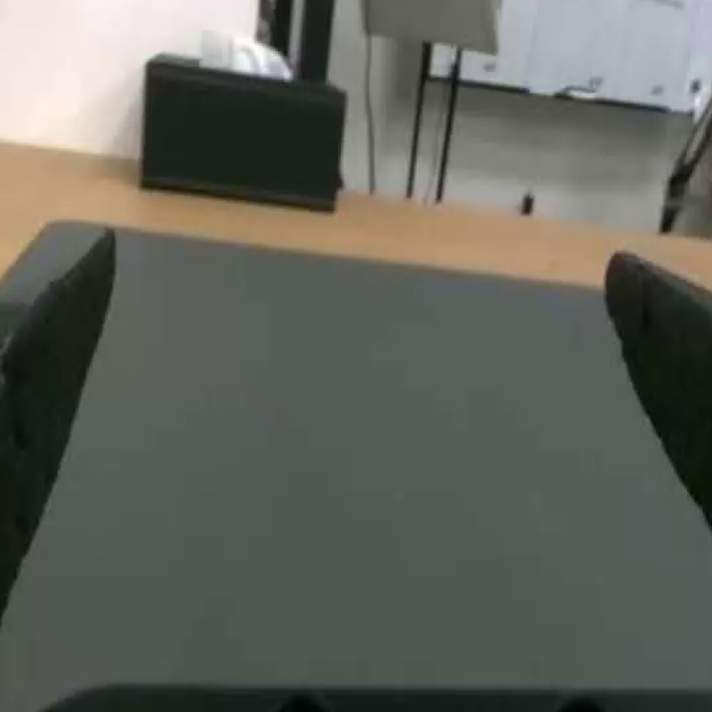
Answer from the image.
[INFO] the black tissue box long side: 19.9 centimeters
